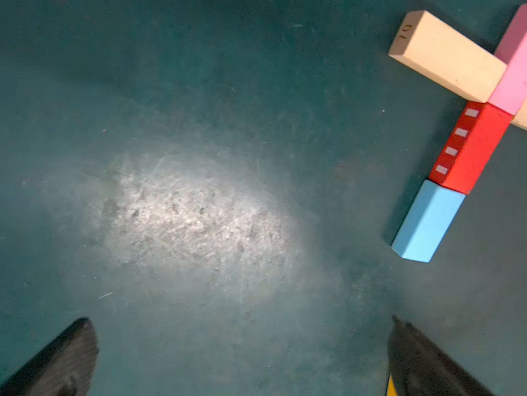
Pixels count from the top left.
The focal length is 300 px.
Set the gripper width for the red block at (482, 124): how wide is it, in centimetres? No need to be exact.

3

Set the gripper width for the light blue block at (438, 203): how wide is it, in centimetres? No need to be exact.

3

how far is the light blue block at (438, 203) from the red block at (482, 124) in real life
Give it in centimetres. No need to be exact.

6

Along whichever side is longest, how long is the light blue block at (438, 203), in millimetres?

55

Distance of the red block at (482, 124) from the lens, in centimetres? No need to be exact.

20

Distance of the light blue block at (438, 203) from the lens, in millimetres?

211

